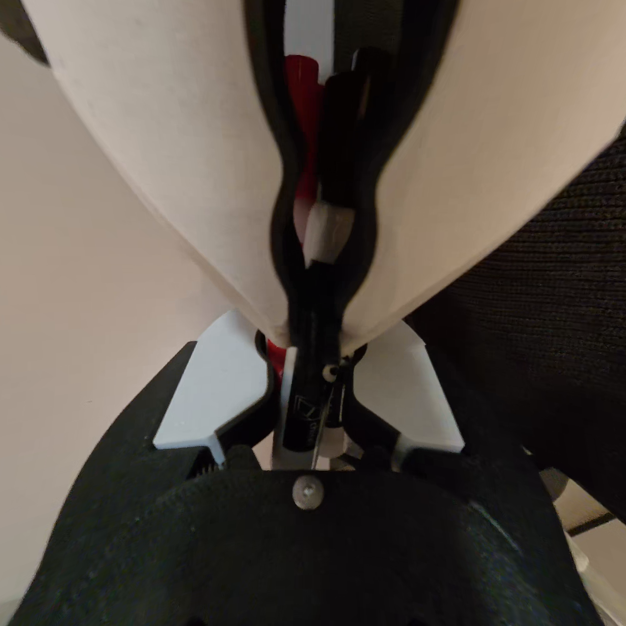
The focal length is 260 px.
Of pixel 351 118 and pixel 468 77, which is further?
pixel 351 118

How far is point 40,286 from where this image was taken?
0.462 ft

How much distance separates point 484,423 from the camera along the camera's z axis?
6.7 centimetres

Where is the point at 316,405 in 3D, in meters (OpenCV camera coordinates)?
(0.001, 0.029, 0.082)

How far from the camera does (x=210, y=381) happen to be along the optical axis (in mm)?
78

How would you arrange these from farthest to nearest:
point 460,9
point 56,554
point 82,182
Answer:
point 82,182 → point 56,554 → point 460,9

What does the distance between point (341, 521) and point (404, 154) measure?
2.29 inches

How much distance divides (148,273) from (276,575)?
157 mm

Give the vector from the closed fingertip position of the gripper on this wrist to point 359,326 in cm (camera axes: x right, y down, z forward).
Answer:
(1.1, 1.2, -8.9)

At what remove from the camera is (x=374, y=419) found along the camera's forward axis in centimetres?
6.8

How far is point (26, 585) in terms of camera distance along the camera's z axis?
22.8cm

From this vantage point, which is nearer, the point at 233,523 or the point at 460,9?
the point at 460,9

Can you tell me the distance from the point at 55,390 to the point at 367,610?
21.4cm

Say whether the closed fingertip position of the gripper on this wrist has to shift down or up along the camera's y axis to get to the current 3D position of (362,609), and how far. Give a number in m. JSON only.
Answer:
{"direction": "down", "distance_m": 0.051}

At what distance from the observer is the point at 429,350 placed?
90 mm

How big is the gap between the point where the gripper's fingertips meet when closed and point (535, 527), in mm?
116

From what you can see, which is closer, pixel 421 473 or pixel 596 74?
pixel 596 74

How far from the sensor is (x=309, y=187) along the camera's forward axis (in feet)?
0.218

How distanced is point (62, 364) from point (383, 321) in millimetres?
200

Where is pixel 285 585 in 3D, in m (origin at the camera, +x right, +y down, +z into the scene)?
(-0.004, 0.041, 0.040)

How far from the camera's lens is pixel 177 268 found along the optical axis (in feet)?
0.511

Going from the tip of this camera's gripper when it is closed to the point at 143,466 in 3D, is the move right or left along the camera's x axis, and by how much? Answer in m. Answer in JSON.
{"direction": "left", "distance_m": 0.035}

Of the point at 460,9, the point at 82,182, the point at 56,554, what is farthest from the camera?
the point at 82,182

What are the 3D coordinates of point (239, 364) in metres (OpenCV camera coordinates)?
(-0.024, 0.016, 0.084)

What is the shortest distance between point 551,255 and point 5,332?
11.40 inches

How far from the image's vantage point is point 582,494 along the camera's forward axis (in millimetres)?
1605
